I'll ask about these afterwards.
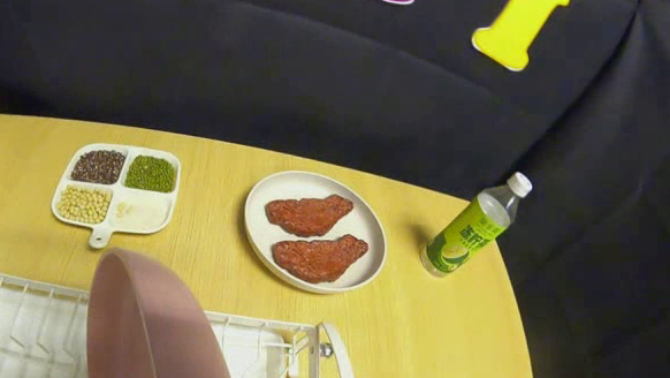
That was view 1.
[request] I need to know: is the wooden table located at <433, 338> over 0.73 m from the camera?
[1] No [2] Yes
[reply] 1
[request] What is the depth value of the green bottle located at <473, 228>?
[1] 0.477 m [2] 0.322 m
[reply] 1
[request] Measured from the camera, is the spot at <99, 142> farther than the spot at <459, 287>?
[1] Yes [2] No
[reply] 2
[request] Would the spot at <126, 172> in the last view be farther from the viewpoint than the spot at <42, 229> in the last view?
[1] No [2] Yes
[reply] 2
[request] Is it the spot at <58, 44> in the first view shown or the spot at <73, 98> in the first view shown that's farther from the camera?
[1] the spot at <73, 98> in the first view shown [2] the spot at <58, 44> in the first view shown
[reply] 1
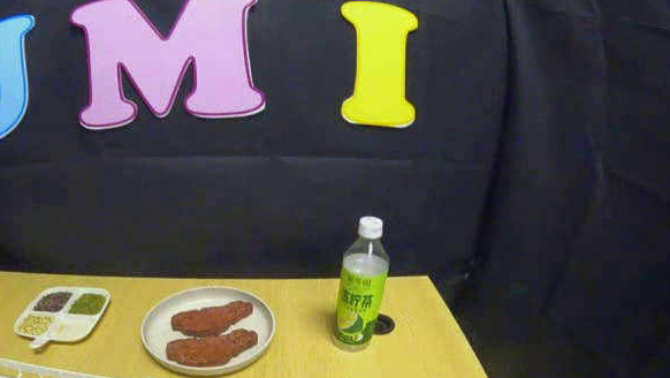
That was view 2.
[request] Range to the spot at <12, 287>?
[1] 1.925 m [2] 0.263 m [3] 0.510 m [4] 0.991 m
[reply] 3
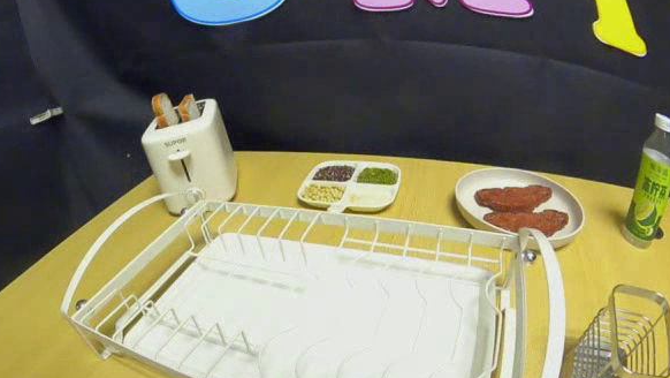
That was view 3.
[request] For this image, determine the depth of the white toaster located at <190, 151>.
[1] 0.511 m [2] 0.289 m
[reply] 1
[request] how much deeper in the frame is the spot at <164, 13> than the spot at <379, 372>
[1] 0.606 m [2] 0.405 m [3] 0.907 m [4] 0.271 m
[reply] 2
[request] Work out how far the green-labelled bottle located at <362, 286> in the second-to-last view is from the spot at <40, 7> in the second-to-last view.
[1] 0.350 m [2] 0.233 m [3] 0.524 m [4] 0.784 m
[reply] 4
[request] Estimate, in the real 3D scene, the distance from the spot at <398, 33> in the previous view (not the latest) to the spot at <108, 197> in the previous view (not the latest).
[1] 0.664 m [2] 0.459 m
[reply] 1
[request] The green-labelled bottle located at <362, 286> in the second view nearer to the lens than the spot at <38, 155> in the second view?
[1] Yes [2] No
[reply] 1
